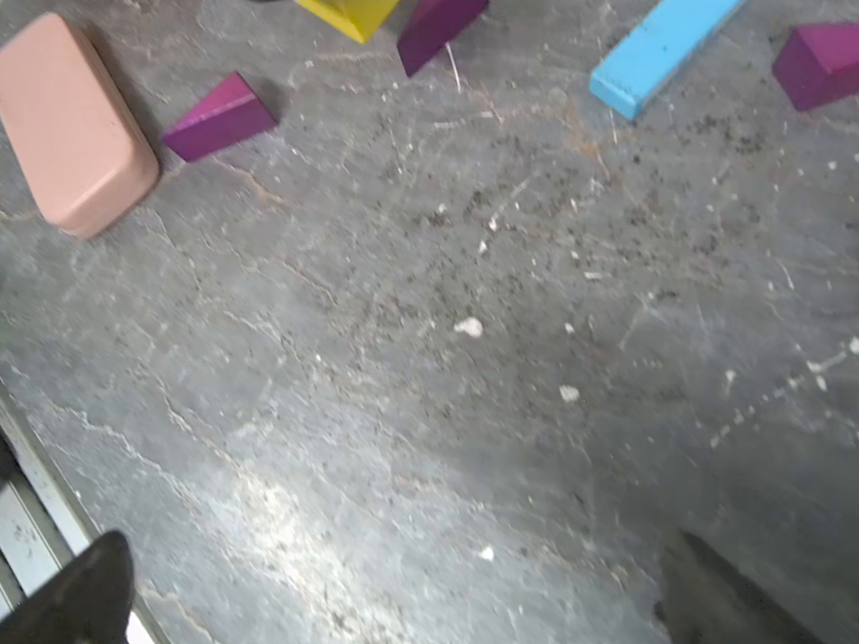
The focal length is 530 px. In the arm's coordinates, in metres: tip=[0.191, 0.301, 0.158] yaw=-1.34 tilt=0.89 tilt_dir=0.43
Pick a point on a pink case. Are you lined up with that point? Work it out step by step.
Pink case: at (88, 159)
Going straight down, the gripper lands at: (495, 520)
Gap right in the picture ≈ -0.227 m
Gap up in the picture ≈ 0.180 m
Picture right, in the arm's axes = (cos(yaw), sin(yaw)) = (cos(-1.34), sin(-1.34)) = (0.229, -0.973)
Picture up, in the arm's axes = (-sin(yaw), cos(yaw)) = (0.973, 0.229)
Move = gap right × picture right + gap up × picture up = -0.227 × (0.229, -0.973) + 0.180 × (0.973, 0.229) = (0.123, 0.262) m
Goal = tip + move = (0.191, 0.301) + (0.123, 0.262) = (0.314, 0.563) m
Length of the move = √(0.123² + 0.262²) = 0.289 m
Lined up (within 0.02 m)? 0.289 ≥ 0.02, so no
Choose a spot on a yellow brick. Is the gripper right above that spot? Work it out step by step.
Yellow brick: at (358, 14)
Going straight down, the gripper lands at: (495, 520)
Gap right in the picture ≈ -0.034 m
Gap up in the picture ≈ 0.174 m
Picture right, in the arm's axes = (cos(yaw), sin(yaw)) = (cos(-1.34), sin(-1.34)) = (0.229, -0.973)
Picture up, in the arm's axes = (-sin(yaw), cos(yaw)) = (0.973, 0.229)
Move = gap right × picture right + gap up × picture up = -0.034 × (0.229, -0.973) + 0.174 × (0.973, 0.229) = (0.162, 0.073) m
Goal = tip + move = (0.191, 0.301) + (0.162, 0.073) = (0.353, 0.374) m
Length of the move = √(0.162² + 0.073²) = 0.178 m
Lined up (within 0.02 m)? 0.178 ≥ 0.02, so no
